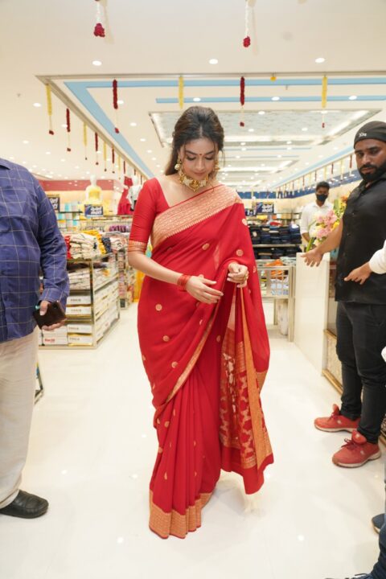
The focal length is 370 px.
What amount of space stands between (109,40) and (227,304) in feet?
13.7

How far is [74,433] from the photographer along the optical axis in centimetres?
234

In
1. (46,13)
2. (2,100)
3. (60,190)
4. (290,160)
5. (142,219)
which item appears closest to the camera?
(142,219)

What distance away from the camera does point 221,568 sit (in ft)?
4.52

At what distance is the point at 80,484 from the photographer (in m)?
1.85

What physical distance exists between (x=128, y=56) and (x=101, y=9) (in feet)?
3.40

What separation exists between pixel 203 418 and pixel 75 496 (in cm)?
77

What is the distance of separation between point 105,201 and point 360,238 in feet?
32.9

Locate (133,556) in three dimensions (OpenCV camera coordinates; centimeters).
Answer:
(-23, 103, 143)

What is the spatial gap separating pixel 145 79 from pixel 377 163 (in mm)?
4700

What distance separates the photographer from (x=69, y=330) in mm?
3982

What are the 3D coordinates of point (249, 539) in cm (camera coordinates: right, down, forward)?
(23, 102, 151)

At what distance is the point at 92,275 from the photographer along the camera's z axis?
390cm

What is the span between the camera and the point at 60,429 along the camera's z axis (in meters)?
2.38

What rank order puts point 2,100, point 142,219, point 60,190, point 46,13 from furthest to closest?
1. point 60,190
2. point 2,100
3. point 46,13
4. point 142,219

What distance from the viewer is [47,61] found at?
4.81 metres

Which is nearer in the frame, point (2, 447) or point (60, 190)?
point (2, 447)

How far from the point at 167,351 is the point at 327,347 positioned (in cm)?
208

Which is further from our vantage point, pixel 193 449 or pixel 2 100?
pixel 2 100

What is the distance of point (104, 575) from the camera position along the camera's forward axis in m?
1.36

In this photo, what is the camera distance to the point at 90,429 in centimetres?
238

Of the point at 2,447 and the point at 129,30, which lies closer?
the point at 2,447

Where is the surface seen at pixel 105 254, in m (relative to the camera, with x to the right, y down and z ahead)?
(-1.04, -0.42, 4.40)
